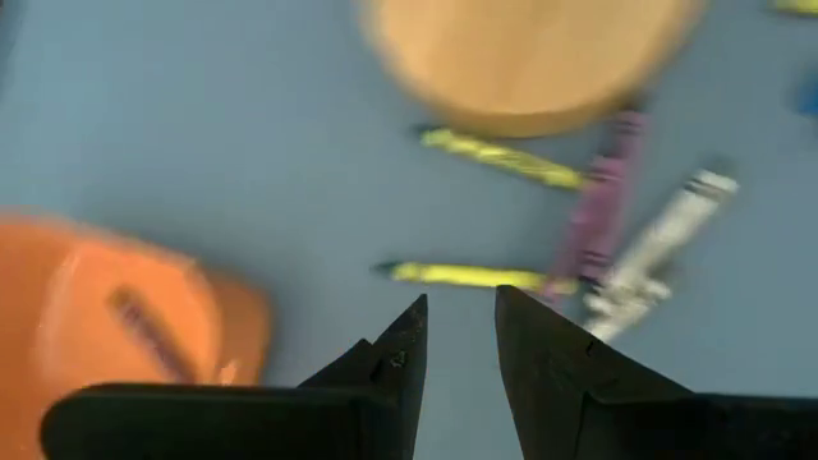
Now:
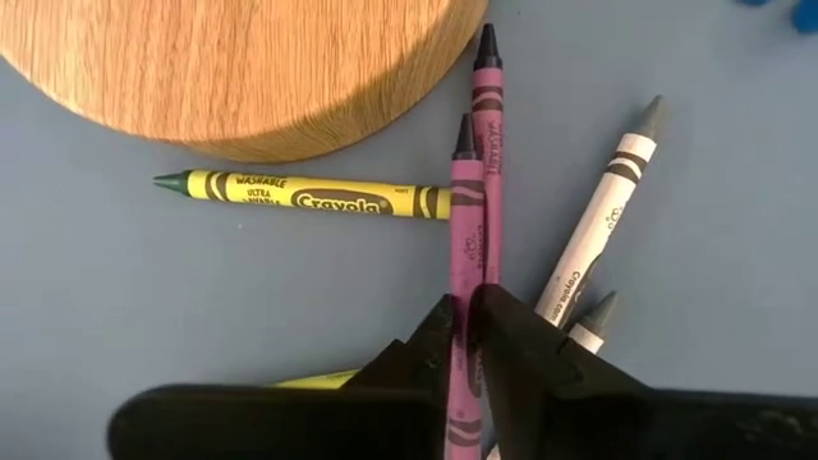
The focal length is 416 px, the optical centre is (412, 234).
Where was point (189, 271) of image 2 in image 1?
[408, 186]
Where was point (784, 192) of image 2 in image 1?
[796, 230]
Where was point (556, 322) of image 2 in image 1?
[632, 268]
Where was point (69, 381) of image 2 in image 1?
[313, 233]
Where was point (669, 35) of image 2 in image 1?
[745, 120]
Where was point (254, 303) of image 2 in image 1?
[444, 215]
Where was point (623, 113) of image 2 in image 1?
[704, 158]
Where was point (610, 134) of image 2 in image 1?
[693, 169]
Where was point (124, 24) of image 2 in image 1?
[447, 42]
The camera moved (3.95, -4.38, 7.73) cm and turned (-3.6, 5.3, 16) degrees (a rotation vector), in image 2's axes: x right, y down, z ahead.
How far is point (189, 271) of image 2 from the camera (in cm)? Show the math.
In image 1: (408, 186)
Lens distortion: small
Corrected for the turn = (408, 186) rotated by (3.6, -5.3, -16) degrees = (353, 168)
Shift in x = 353 - 189 = 164 px
Pixels from centre = 353 - 412 = -59 px
Depth = (focal length * move right - pixels from centre * move ahead) / shift = (416 * 3.95 - (-59) * 7.73) / 164 = (1643.2 - (-456.07)) / 164 = 2099.27 / 164 = 12.8 cm
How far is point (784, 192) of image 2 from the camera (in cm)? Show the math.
In image 1: (796, 230)
Lens distortion: small
Corrected for the turn = (796, 230) rotated by (3.6, -5.3, -16) degrees = (716, 111)
Shift in y = 111 - 192 = -81 px
Pixels from centre = 111 - 234 = -123 px
Depth = (focal length * move down - pixels from centre * move ahead) / shift = (416 * (-4.38) - (-123) * 7.73) / (-81) = (-1822.08 - (-950.79)) / (-81) = -871.29 / (-81) = 10.8 cm
